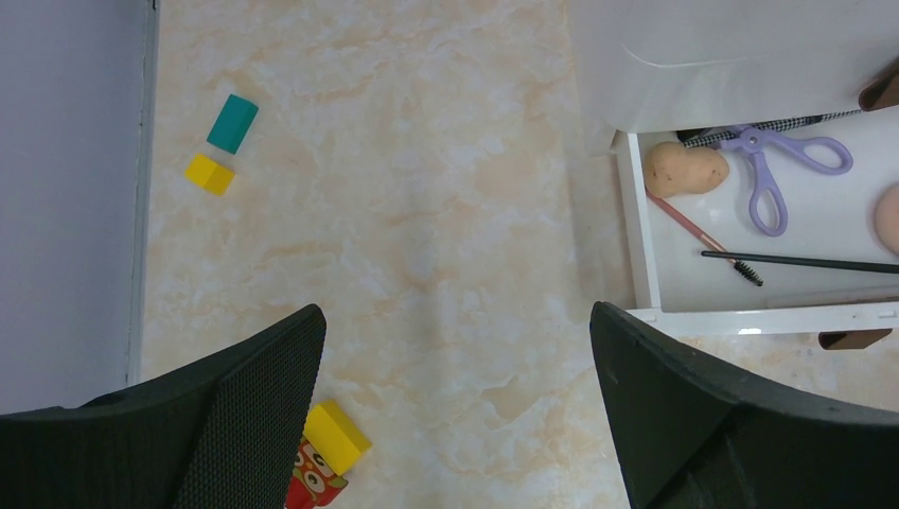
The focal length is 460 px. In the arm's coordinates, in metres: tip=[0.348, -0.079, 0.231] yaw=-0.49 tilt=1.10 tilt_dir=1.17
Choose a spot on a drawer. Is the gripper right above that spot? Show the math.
Drawer: at (698, 299)
Spot straight below the gripper: (503, 339)
Error right in the picture ≈ 0.140 m
Error up in the picture ≈ 0.026 m
Picture right, in the arm's axes = (cos(yaw), sin(yaw)) = (cos(-0.49), sin(-0.49)) = (0.882, -0.471)
Picture up, in the arm's axes = (-sin(yaw), cos(yaw)) = (0.471, 0.882)
Move = error right * picture right + error up * picture up = 0.140 * (0.882, -0.471) + 0.026 * (0.471, 0.882) = (0.136, -0.043) m
Goal = tip + move = (0.348, -0.079) + (0.136, -0.043) = (0.484, -0.122) m
Length of the move = sqrt(0.136^2 + (-0.043)^2) = 0.143 m
Lined up (within 0.02 m)? 0.143 >= 0.02, so no
